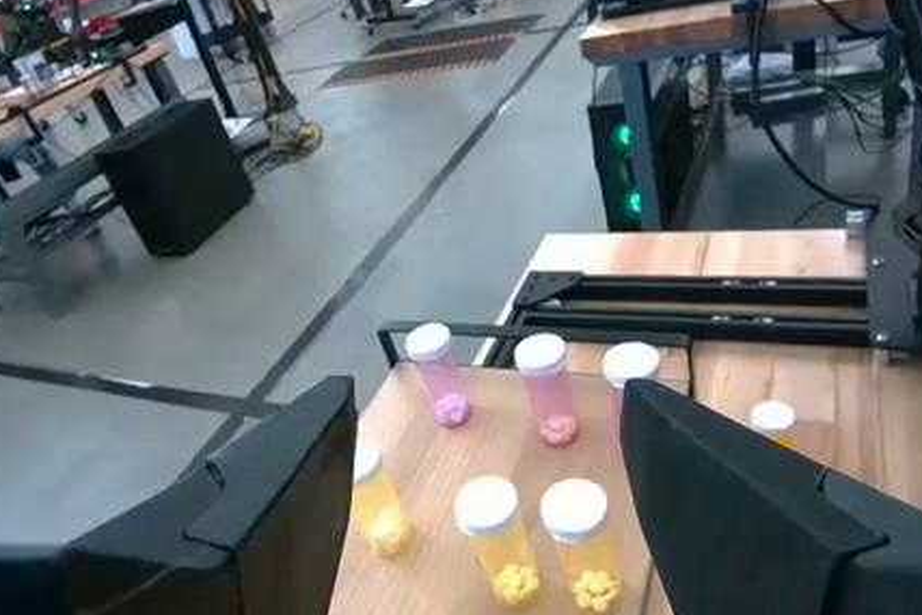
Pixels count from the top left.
Input: Suppose the white cap near 575,499 is rotated so it points at the pink bottle near 430,339. Does it then point left or right in the camera's view? Return JSON.
Output: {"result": "left"}
Input: If the white cap near 575,499 were pushed toward the right edge of the photo, would it get horizontally farther from the pink bottle near 430,339? Return JSON.
Output: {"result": "yes"}
